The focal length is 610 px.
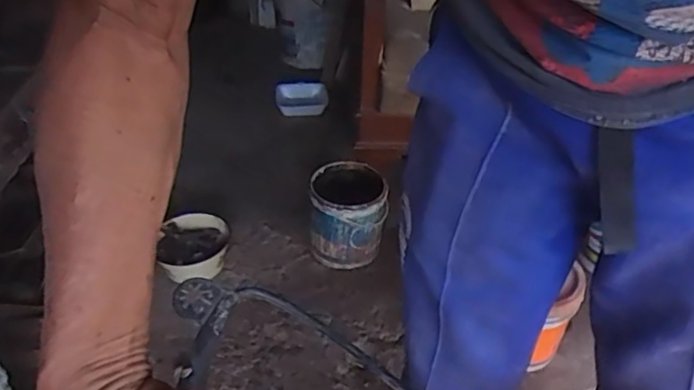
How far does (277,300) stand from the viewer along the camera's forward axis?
15.52 inches

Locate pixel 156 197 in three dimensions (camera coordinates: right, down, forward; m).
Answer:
(-0.115, 0.002, 0.367)

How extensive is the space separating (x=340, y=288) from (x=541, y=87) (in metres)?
1.023

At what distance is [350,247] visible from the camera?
139.4cm

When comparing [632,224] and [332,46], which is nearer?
[632,224]

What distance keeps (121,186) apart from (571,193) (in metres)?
0.344

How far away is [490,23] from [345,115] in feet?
5.377

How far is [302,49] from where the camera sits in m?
2.318

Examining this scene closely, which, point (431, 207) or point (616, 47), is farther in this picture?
point (431, 207)

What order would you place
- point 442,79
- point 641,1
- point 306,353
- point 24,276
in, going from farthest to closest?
point 306,353
point 24,276
point 442,79
point 641,1

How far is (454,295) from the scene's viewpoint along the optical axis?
55.3 centimetres

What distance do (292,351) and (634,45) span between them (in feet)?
3.393

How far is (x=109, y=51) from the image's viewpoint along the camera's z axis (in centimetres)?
34.7

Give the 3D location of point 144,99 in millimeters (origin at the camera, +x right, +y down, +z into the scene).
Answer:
(-120, -57, 361)

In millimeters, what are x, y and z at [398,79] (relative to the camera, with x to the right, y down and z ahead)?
(125, -279, 1466)

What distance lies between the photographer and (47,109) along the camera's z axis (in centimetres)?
35.1

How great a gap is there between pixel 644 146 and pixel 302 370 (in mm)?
929

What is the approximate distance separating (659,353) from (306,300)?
90.3 cm

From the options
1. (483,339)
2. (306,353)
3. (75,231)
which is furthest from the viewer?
(306,353)

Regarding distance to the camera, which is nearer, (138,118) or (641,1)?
(641,1)

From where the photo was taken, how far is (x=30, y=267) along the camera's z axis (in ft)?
3.633

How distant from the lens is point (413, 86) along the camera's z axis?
52.1 centimetres

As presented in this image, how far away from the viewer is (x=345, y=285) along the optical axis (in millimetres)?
1396
